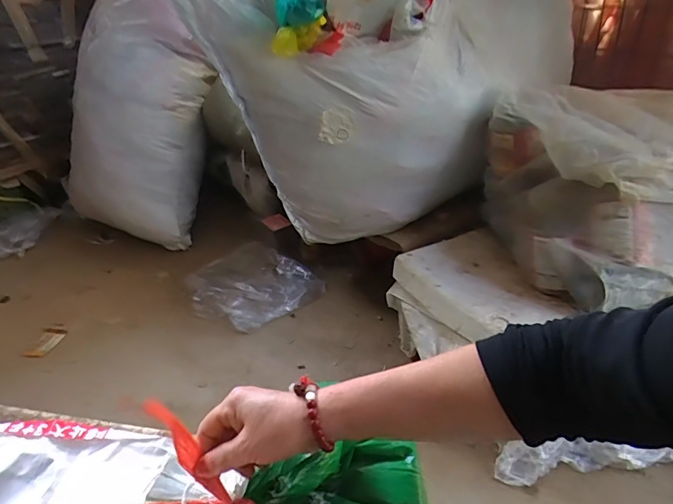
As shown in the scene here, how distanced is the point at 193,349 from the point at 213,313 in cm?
14.6

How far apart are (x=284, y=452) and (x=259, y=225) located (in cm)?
133.0

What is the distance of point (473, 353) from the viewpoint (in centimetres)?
35.1

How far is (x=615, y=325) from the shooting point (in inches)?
11.79

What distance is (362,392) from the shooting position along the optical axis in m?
0.35

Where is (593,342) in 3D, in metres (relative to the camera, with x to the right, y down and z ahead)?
(0.173, 0.061, 0.310)

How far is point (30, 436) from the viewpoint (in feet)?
2.34

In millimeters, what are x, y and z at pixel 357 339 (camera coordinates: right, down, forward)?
(53, 221, 1155)

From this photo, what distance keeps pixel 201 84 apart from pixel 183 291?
770 millimetres

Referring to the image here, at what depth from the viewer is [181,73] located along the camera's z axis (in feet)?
5.32

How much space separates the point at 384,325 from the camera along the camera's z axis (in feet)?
3.94

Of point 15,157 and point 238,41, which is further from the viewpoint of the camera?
point 15,157

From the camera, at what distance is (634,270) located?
2.576 feet

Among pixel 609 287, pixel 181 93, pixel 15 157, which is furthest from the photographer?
pixel 15 157

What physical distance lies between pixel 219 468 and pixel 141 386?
82.0 centimetres

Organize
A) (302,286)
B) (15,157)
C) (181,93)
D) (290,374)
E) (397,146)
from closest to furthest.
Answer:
(397,146), (290,374), (302,286), (181,93), (15,157)

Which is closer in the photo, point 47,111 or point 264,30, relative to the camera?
point 264,30

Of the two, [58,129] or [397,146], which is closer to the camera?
[397,146]

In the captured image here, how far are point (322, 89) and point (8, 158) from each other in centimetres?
161.4

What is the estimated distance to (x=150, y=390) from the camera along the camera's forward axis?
3.536 ft

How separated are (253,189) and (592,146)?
3.816ft

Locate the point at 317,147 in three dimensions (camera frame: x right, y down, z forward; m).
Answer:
(-0.039, -0.216, 0.946)

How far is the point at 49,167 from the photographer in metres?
1.91
